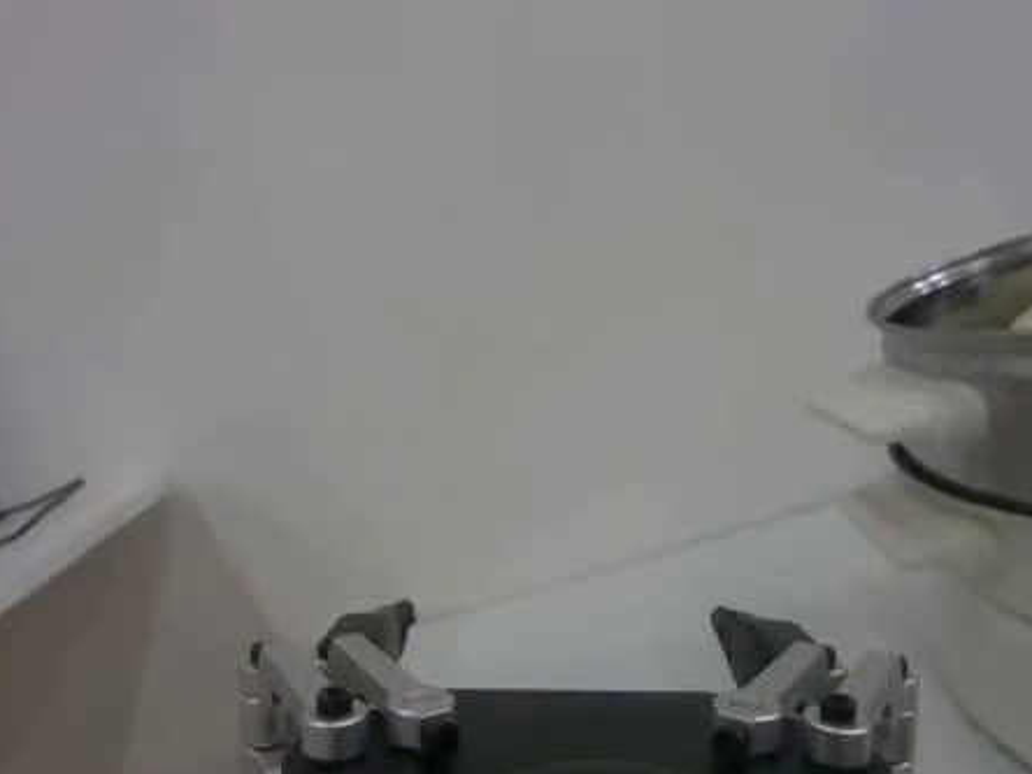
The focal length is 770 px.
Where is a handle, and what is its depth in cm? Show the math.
Location: (891, 405)
Endpoints: (812, 404), (984, 404)
Size in the image = 984 - 812 = 172 px
Real size ≈ 7.7 cm
Distance = focal length · real size / size in the image = 770 · 7.7 / 172 = 34.5 cm
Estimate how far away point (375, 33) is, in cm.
59.0
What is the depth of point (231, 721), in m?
0.737
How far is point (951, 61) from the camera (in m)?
0.600
